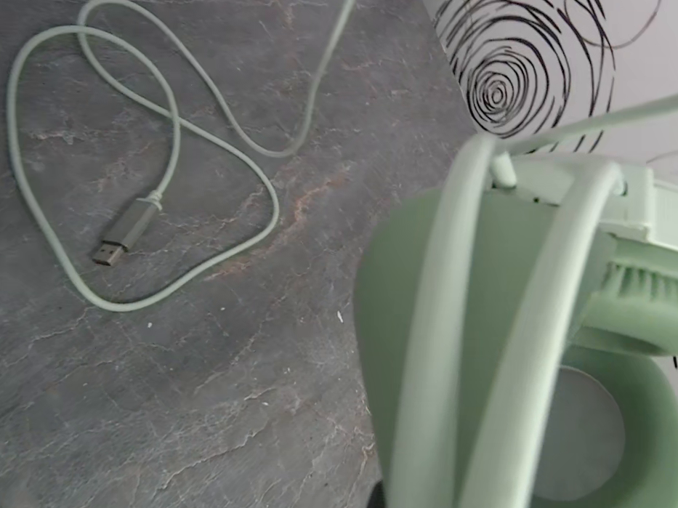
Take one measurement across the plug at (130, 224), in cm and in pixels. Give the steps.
True size ≈ 4.8 cm
Edge pixels: (99, 264), (150, 200)
Size in the image = sqrt((150 - 99)^2 + (264 - 200)^2) = 82 px
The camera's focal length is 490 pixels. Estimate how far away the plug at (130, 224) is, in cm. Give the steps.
Depth = focal length * true size / size in the image = 490 * 4.8 / 82 = 28.7 cm
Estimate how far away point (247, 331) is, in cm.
33.5
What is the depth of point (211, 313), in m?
0.323
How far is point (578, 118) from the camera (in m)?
0.650
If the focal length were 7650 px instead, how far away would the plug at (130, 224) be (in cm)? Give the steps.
Depth = focal length * true size / size in the image = 7650 * 4.8 / 82 = 447.8 cm
